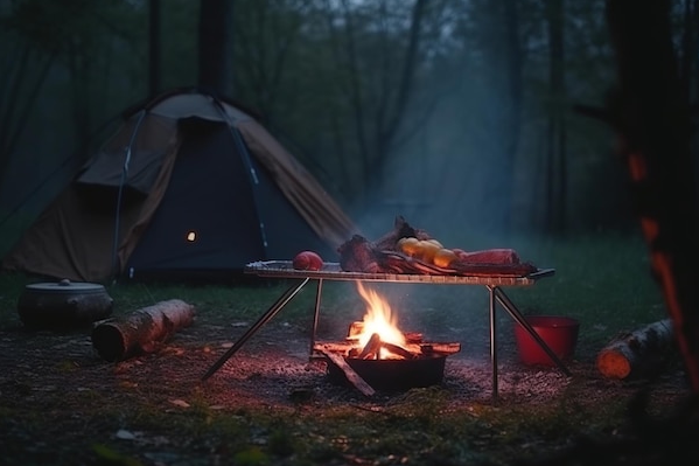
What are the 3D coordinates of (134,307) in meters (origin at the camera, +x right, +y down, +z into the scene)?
(-2.05, 0.71, 8.50)

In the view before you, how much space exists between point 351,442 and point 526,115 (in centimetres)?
2113

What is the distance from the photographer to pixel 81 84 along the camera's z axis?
948 inches

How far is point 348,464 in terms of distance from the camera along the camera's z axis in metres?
3.94

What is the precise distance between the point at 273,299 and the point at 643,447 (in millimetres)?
6930

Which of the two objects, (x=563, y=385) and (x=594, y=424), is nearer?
(x=594, y=424)

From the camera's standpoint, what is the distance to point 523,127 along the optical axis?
97.9ft

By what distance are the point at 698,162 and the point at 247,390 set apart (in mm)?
16894

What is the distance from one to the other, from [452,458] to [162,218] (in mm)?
7026

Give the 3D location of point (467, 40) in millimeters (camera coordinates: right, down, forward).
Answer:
(3318, -5420, 25026)

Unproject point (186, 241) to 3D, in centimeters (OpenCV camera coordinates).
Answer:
(-189, 9, 1032)

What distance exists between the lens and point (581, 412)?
4807 millimetres

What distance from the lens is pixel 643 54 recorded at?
3.03m

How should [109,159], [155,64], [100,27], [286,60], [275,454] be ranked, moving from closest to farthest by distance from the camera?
1. [275,454]
2. [109,159]
3. [155,64]
4. [100,27]
5. [286,60]

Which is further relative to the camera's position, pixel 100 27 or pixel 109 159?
pixel 100 27

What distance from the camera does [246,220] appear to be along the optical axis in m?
10.5

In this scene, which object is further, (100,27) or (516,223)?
(516,223)

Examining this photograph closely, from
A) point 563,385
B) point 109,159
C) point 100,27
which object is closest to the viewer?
point 563,385

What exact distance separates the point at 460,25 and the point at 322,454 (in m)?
21.4

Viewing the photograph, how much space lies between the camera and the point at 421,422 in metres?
4.61

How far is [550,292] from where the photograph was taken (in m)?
10.3

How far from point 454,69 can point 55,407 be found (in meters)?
23.5

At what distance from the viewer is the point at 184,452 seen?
3990 mm
